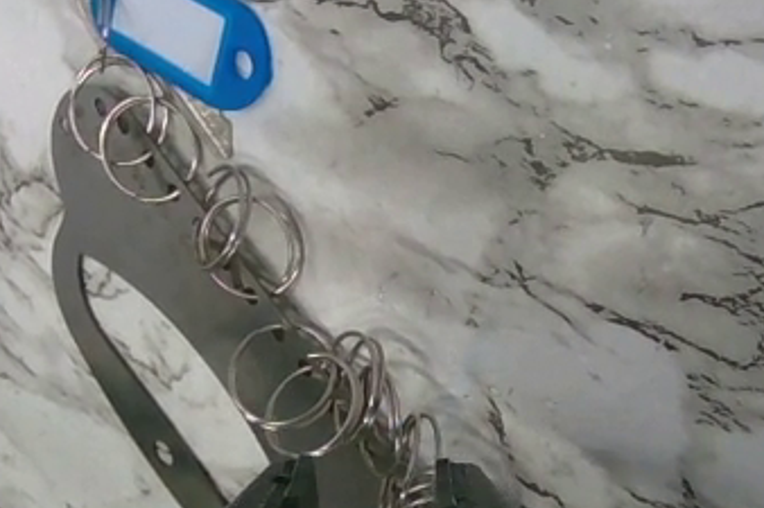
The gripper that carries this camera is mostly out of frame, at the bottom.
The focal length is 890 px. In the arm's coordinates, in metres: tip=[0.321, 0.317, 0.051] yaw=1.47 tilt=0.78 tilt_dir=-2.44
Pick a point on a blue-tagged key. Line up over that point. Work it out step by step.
Blue-tagged key: at (161, 16)
Where the gripper would land: (479, 415)
Gap right in the image ≈ -0.073 m
Gap up in the image ≈ 0.076 m
Image right, in the arm's axes = (cos(yaw), sin(yaw)) = (cos(1.47), sin(1.47)) = (0.101, 0.995)
Image up, in the arm's axes = (-sin(yaw), cos(yaw)) = (-0.995, 0.101)
Move = gap right · image right + gap up · image up = -0.073 · (0.101, 0.995) + 0.076 · (-0.995, 0.101) = (-0.083, -0.065) m
Goal = tip + move = (0.321, 0.317) + (-0.083, -0.065) = (0.238, 0.252) m
Distance to move = √((-0.083)² + (-0.065)²) = 0.105 m
Lined up already (within 0.02 m)? 0.105 ≥ 0.02, so no
